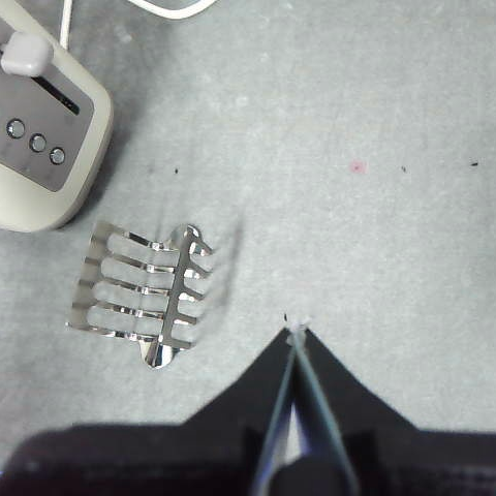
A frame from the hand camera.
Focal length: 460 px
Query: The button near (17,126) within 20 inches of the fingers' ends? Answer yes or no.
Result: yes
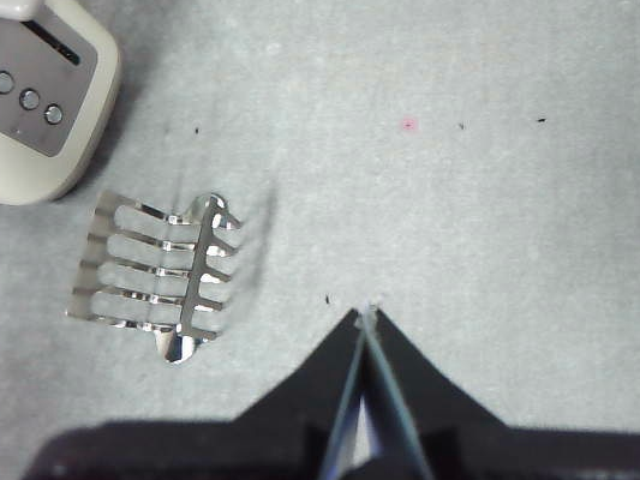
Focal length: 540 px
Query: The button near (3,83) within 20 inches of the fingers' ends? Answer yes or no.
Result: yes
